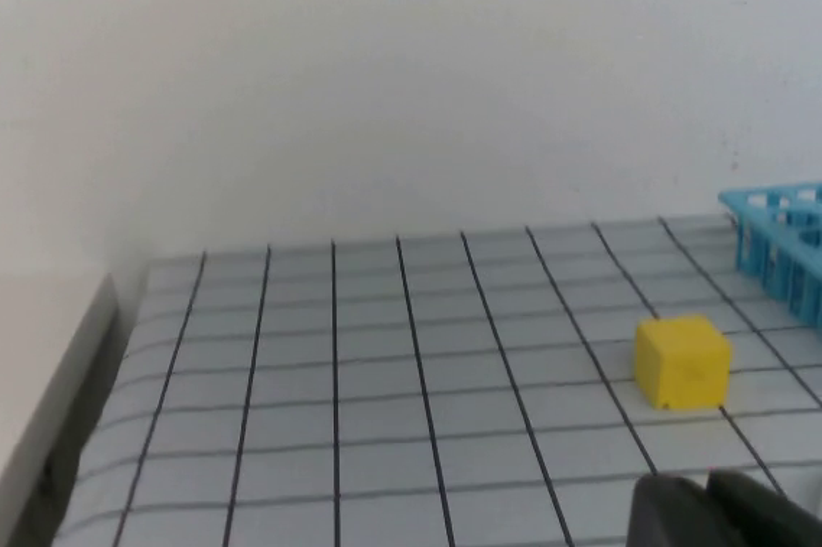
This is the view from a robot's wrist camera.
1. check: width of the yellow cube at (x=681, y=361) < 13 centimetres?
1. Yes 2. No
1. Yes
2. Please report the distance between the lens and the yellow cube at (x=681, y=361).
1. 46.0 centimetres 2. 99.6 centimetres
1. 46.0 centimetres
